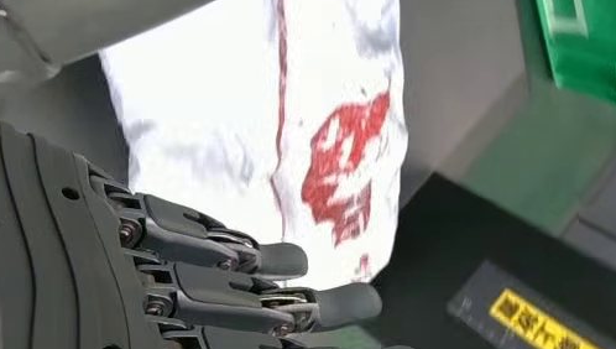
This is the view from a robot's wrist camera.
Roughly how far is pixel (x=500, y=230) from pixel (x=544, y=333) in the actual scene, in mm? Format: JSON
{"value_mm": 88}

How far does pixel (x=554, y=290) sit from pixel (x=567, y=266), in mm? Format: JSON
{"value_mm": 20}

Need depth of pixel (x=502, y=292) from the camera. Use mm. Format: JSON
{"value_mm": 382}

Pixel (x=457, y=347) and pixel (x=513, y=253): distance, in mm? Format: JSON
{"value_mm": 84}

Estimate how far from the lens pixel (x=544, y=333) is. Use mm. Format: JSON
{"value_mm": 353}

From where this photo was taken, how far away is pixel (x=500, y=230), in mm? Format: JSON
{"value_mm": 411}

